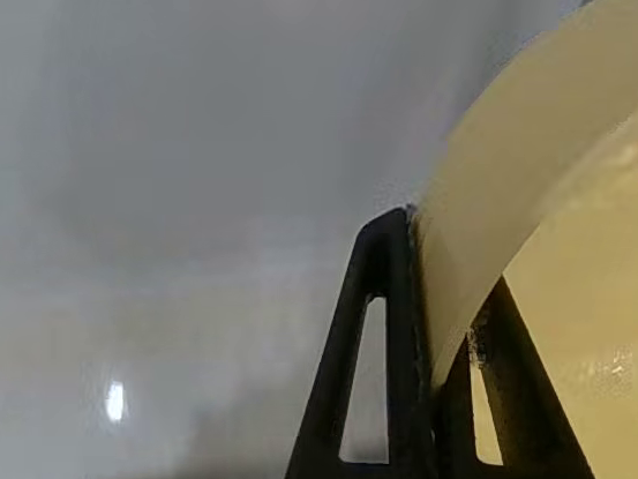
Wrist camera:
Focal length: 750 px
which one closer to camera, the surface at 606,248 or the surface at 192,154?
The surface at 606,248.
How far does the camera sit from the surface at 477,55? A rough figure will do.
426 millimetres.
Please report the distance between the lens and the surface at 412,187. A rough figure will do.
483 millimetres.
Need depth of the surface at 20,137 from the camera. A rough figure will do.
387 millimetres.
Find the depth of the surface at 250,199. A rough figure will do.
454 millimetres.
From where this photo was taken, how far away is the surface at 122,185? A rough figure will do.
423 millimetres.
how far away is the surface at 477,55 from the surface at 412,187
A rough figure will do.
95 millimetres.
